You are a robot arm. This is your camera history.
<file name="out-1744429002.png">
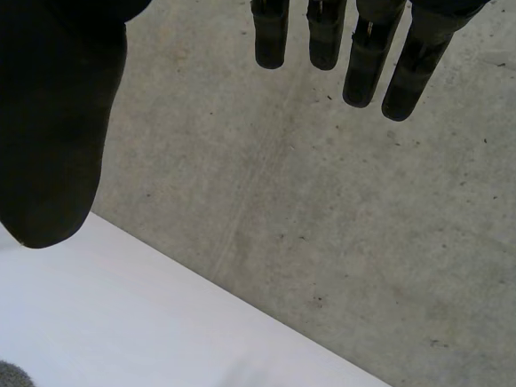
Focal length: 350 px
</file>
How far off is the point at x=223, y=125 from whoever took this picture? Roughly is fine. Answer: 71 centimetres
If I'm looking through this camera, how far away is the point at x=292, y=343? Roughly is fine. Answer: 62 centimetres
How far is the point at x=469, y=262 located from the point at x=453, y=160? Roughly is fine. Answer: 17 centimetres
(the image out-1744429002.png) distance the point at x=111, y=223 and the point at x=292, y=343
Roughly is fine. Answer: 48 centimetres
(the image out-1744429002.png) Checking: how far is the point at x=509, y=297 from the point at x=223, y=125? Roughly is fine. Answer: 58 centimetres
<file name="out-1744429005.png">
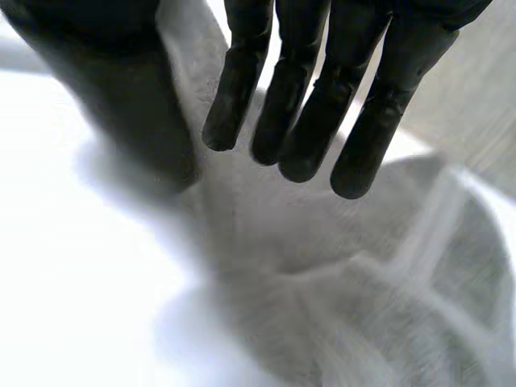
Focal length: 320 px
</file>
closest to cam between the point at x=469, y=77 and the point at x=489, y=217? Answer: the point at x=489, y=217
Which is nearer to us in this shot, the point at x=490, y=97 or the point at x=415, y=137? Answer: the point at x=490, y=97
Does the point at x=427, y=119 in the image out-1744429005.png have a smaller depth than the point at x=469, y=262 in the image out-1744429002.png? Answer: no
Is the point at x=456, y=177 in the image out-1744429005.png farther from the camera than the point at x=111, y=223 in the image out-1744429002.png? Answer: no
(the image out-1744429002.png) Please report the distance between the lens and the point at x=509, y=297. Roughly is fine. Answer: 56 centimetres
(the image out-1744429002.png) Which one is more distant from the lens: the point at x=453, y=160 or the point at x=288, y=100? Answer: the point at x=288, y=100
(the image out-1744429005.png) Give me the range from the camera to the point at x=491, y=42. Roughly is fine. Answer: 58 centimetres
